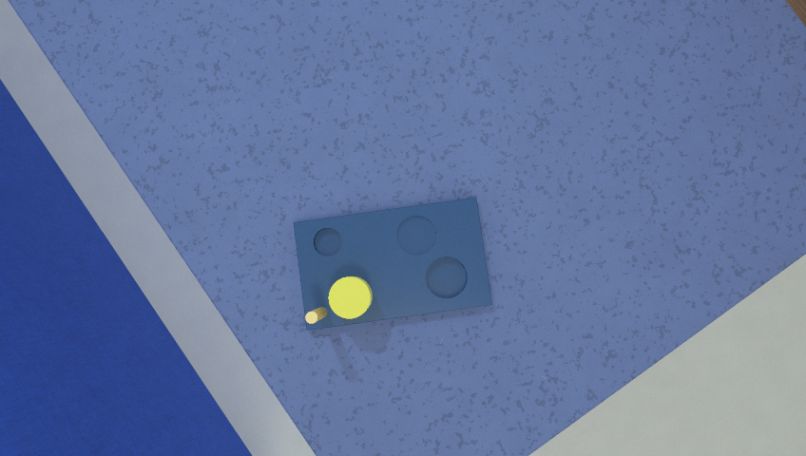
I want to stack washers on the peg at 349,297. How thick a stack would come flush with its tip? 1.2 in
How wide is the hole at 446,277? 1.4 in
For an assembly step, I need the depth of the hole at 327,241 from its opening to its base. 0.3 in
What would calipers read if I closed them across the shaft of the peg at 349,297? 1.3 in
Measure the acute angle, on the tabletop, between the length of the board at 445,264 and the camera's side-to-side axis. 8 degrees
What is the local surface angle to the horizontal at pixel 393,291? 0 degrees
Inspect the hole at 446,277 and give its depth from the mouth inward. 0.3 in
